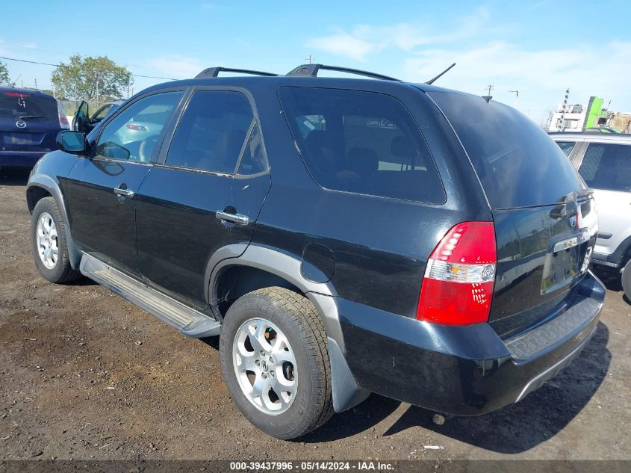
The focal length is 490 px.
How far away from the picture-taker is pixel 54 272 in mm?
4297

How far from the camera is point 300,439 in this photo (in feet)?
8.40

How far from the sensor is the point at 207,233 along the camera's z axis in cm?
273

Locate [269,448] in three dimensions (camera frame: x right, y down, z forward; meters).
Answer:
(-0.23, 1.08, 2.49)

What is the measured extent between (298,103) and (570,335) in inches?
70.8

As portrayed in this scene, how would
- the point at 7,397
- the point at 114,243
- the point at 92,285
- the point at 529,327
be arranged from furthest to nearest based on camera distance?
the point at 92,285
the point at 114,243
the point at 7,397
the point at 529,327

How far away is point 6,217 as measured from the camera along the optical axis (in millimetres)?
6734

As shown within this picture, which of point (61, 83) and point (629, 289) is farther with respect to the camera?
point (61, 83)

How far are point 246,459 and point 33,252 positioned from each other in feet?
10.7

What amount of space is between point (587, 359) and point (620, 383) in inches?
13.6

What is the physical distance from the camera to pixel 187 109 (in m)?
3.17

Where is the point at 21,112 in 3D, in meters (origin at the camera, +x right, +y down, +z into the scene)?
(-5.09, -2.15, 8.42)

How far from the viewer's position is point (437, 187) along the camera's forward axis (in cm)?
202

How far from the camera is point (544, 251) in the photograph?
2.25m

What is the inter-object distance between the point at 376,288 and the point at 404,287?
0.41 ft

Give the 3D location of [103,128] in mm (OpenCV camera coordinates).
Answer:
(-1699, -867, 3896)

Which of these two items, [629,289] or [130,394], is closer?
[130,394]

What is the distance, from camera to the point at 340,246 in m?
2.14

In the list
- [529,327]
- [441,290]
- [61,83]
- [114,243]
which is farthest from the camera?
[61,83]

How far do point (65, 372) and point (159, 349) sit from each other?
1.99 feet

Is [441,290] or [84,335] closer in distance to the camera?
[441,290]

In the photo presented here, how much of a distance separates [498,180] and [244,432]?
181 centimetres

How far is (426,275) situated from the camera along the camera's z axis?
1.93m
